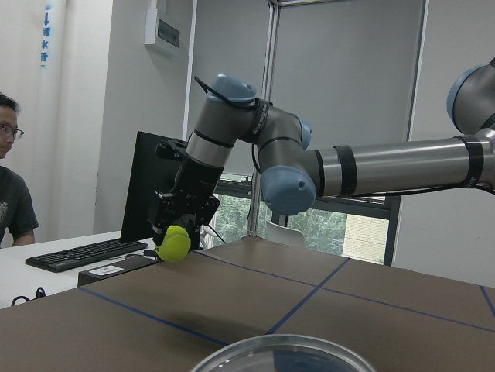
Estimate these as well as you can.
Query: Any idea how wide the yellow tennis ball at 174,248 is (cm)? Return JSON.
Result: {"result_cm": 5.0}
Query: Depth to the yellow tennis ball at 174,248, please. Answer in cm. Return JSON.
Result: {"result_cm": 63.7}
